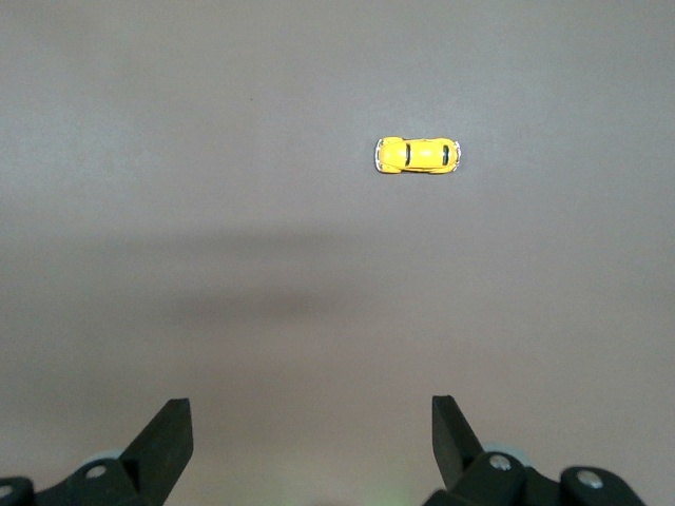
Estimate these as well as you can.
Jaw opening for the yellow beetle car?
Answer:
Around 4.1 cm, I'd say.
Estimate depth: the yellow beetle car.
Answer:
It's roughly 52.7 cm from the lens.
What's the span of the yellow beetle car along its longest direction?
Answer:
I'd guess 11.3 cm.
